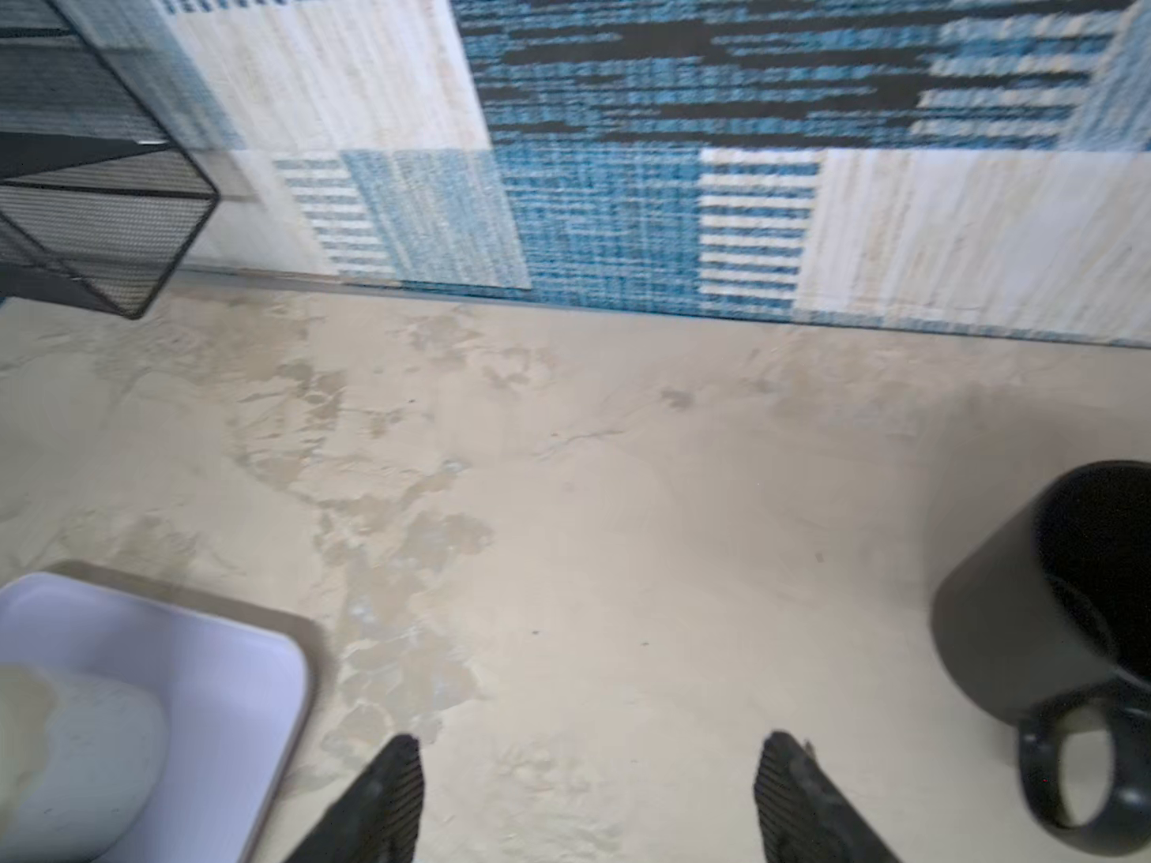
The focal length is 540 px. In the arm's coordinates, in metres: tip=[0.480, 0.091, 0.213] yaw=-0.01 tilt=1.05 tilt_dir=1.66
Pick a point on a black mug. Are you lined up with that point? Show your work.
Black mug: pixel (1134, 603)
Going straight down, the gripper lands at: (653, 809)
Gap right in the picture ~ 0.220 m
Gap up in the picture ~ 0.068 m
Picture right, in the arm's axes = (cos(yaw), sin(yaw)) = (cos(-0.01), sin(-0.01)) = (1.000, -0.010)
Picture up, in the arm's axes = (-sin(yaw), cos(yaw)) = (0.010, 1.000)
Move = gap right * picture right + gap up * picture up = 0.220 * (1.000, -0.010) + 0.068 * (0.010, 1.000) = (0.221, 0.066) m
New position = tip + move = (0.480, 0.091) + (0.221, 0.066) = (0.701, 0.157) m
Length of the move = sqrt(0.221**2 + 0.066**2) = 0.231 m
Lined up (within 0.02 m)? 0.231 >= 0.02, so no
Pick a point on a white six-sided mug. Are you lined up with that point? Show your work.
White six-sided mug: pixel (2, 764)
Going straight down, the gripper lands at: (653, 809)
Gap right in the picture ~ -0.278 m
Gap up in the picture ~ 0.017 m
Picture right, in the arm's axes = (cos(yaw), sin(yaw)) = (cos(-0.01), sin(-0.01)) = (1.000, -0.010)
Picture up, in the arm's axes = (-sin(yaw), cos(yaw)) = (0.010, 1.000)
Move = gap right * picture right + gap up * picture up = -0.278 * (1.000, -0.010) + 0.017 * (0.010, 1.000) = (-0.278, 0.020) m
New position = tip + move = (0.480, 0.091) + (-0.278, 0.020) = (0.202, 0.111) m
Length of the move = sqrt((-0.278)**2 + 0.020**2) = 0.279 m
Lined up (within 0.02 m)? 0.279 >= 0.02, so no
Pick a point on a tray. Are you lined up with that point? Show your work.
Tray: pixel (228, 679)
Going straight down, the gripper lands at: (653, 809)
Gap right in the picture ~ -0.249 m
Gap up in the picture ~ 0.066 m
Picture right, in the arm's axes = (cos(yaw), sin(yaw)) = (cos(-0.01), sin(-0.01)) = (1.000, -0.010)
Picture up, in the arm's axes = (-sin(yaw), cos(yaw)) = (0.010, 1.000)
Move = gap right * picture right + gap up * picture up = -0.249 * (1.000, -0.010) + 0.066 * (0.010, 1.000) = (-0.248, 0.068) m
New position = tip + move = (0.480, 0.091) + (-0.248, 0.068) = (0.232, 0.159) m
Length of the move = sqrt((-0.248)**2 + 0.068**2) = 0.257 m
Lined up (within 0.02 m)? 0.257 >= 0.02, so no
